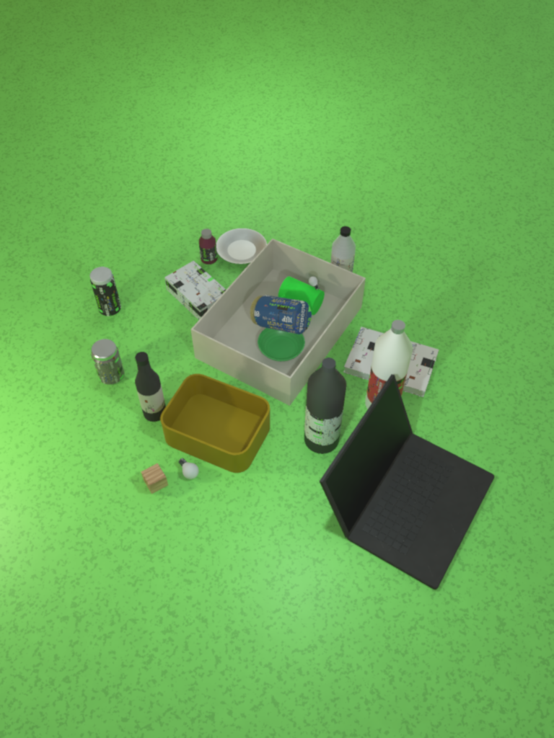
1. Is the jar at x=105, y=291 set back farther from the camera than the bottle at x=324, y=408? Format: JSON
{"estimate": true}
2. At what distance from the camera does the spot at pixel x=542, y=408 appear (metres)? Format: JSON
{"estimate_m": 1.86}
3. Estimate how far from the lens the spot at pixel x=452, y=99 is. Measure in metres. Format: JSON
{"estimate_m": 2.69}
